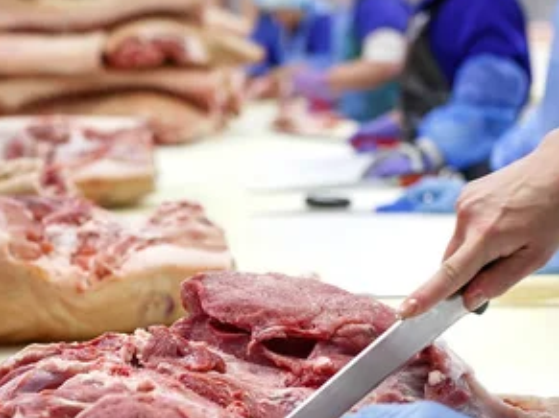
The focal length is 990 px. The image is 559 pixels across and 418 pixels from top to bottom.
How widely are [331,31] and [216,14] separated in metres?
3.82

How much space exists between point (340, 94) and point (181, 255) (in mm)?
4409

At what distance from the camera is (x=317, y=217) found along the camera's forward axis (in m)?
3.33

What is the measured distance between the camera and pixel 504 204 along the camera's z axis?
5.26ft

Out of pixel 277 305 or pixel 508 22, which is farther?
pixel 508 22

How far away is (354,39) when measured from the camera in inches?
302

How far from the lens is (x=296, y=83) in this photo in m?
6.72

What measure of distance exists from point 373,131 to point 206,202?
6.02 feet

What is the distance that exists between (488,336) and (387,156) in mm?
2062

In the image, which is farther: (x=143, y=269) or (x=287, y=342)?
(x=143, y=269)

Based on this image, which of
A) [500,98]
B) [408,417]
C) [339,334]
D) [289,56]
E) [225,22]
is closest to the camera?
[408,417]

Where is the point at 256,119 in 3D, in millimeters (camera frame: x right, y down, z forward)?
(-162, -612, 6886)

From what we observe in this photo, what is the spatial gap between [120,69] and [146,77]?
0.14 meters

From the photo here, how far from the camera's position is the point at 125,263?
85.8 inches

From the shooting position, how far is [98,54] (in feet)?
15.5

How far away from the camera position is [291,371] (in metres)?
1.61

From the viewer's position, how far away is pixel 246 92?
8439mm

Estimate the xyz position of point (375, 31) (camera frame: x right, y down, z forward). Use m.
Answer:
(0.66, -1.23, 7.10)

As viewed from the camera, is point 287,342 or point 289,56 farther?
point 289,56

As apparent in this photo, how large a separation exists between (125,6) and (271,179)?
1387 mm

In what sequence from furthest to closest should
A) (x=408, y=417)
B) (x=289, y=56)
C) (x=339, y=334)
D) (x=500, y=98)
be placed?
(x=289, y=56) → (x=500, y=98) → (x=339, y=334) → (x=408, y=417)

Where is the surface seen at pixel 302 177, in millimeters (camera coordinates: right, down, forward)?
(94, -130, 4170)

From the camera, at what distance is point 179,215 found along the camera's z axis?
95.6 inches
